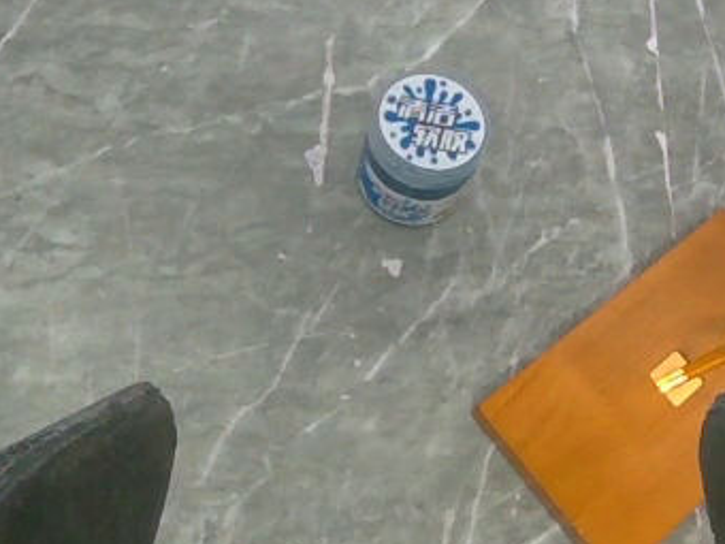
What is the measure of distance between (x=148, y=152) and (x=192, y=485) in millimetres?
191

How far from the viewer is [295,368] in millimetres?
510

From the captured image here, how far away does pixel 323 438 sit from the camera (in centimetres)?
49.7

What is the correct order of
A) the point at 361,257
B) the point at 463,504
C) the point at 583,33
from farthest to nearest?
the point at 583,33 > the point at 361,257 > the point at 463,504

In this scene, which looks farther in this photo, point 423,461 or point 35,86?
point 35,86

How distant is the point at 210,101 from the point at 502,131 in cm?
17.9

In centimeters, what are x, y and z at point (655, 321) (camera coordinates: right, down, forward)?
(17.2, 2.9, 52.4)

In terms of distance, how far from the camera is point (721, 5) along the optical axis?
2.098 ft

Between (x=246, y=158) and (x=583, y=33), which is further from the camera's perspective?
(x=583, y=33)

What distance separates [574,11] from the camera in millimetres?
620

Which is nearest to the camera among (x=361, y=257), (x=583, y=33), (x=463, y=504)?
(x=463, y=504)

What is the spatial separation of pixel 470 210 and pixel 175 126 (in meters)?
0.179

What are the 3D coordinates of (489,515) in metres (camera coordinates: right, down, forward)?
(0.070, 0.132, 0.493)

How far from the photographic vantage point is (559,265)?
0.551 m

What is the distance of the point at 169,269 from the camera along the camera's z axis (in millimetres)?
521

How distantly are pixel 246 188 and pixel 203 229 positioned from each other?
1.36 inches

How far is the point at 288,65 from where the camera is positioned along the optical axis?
1.888 ft

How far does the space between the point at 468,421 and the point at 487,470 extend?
1.14 inches

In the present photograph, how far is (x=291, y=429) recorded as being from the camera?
49.8 centimetres

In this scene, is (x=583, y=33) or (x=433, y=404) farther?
(x=583, y=33)

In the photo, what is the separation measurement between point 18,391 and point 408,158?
23.1cm

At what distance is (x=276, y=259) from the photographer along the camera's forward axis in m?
0.530

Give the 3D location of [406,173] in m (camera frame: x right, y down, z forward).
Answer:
(0.025, -0.052, 0.492)
